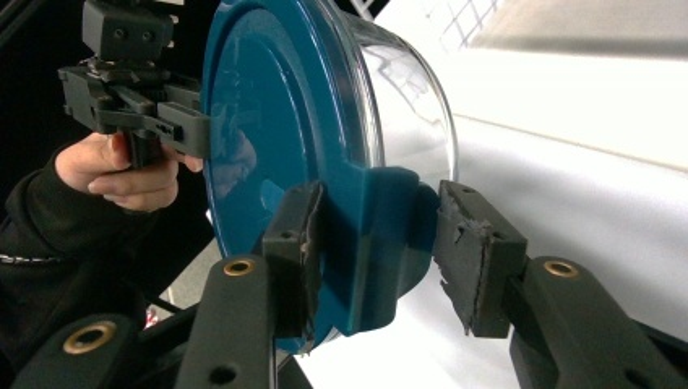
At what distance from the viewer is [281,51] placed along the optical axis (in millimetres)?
132

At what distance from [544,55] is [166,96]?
0.976ft

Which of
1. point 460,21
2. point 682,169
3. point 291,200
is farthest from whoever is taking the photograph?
point 460,21

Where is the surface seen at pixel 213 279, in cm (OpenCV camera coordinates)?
(-2.4, 1.6, 6.6)

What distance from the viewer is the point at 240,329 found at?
0.05 m

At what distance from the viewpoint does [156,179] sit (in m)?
0.27

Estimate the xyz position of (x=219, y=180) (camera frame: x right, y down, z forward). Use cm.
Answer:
(-7.0, -0.8, 20.1)

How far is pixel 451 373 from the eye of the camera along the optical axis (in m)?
0.22

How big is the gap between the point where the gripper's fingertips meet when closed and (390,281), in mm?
24

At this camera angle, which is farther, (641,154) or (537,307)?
(641,154)

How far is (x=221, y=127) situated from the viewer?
18.5 centimetres

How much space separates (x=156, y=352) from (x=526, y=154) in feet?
0.90

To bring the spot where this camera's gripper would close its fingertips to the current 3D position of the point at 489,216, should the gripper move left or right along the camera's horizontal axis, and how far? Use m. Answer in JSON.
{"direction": "right", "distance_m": 0.024}

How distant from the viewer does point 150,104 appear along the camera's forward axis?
0.20 metres

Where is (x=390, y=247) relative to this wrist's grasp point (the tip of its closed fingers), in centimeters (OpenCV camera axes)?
(0.6, 1.1, 0.1)

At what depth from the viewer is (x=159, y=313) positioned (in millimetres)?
1633

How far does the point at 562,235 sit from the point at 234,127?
20.8 centimetres

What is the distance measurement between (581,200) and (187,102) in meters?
0.27

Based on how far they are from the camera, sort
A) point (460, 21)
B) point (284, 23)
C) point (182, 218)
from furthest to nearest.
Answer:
point (182, 218), point (460, 21), point (284, 23)

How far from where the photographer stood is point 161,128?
196 millimetres

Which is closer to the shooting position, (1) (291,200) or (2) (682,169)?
(1) (291,200)

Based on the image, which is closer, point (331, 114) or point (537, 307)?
point (537, 307)

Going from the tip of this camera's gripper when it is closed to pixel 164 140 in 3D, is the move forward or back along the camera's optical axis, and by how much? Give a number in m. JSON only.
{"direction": "forward", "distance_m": 0.090}

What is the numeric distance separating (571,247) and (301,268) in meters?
0.21

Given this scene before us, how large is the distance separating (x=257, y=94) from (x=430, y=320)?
0.18m

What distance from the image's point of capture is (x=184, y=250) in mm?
1393

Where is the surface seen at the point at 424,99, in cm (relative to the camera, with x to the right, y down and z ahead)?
(3.3, -3.8, 14.2)
